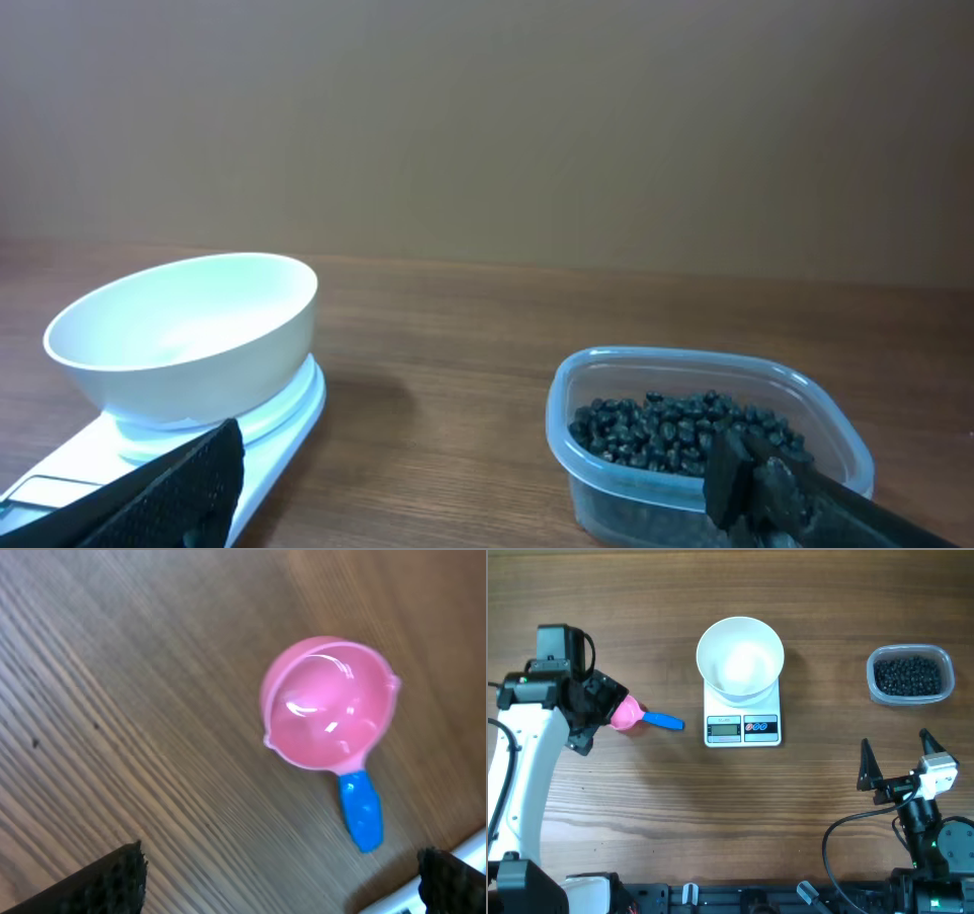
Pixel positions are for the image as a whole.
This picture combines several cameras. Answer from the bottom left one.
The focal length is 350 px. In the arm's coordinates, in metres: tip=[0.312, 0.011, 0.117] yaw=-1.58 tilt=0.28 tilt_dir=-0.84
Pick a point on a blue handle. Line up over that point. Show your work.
Blue handle: pixel (361, 812)
Going straight down, the gripper lands at: (244, 741)
Error right in the image ~ 0.073 m
Error up in the image ~ -0.046 m
Image right, in the arm's axes = (cos(yaw), sin(yaw)) = (cos(-1.58), sin(-1.58)) = (-0.009, -1.000)
Image up, in the arm's axes = (-sin(yaw), cos(yaw)) = (1.000, -0.009)
Move = error right * image right + error up * image up = 0.073 * (-0.009, -1.000) + (-0.046) * (1.000, -0.009) = (-0.047, -0.073) m
Target = tip + move = (0.312, 0.011) + (-0.047, -0.073) = (0.265, -0.062) m
Distance to move = sqrt((-0.047)**2 + (-0.073)**2) = 0.087 m
Lined up before moving (within 0.02 m)? 0.087 >= 0.02, so no
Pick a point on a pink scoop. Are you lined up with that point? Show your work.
Pink scoop: pixel (326, 705)
Going straight down, the gripper lands at: (244, 741)
Error right in the image ~ 0.051 m
Error up in the image ~ 0.023 m
Image right, in the arm's axes = (cos(yaw), sin(yaw)) = (cos(-1.58), sin(-1.58)) = (-0.009, -1.000)
Image up, in the arm's axes = (-sin(yaw), cos(yaw)) = (1.000, -0.009)
Move = error right * image right + error up * image up = 0.051 * (-0.009, -1.000) + 0.023 * (1.000, -0.009) = (0.023, -0.051) m
Target = tip + move = (0.312, 0.011) + (0.023, -0.051) = (0.335, -0.040) m
Distance to move = sqrt(0.023**2 + (-0.051)**2) = 0.056 m
Lined up (within 0.02 m)? 0.056 >= 0.02, so no
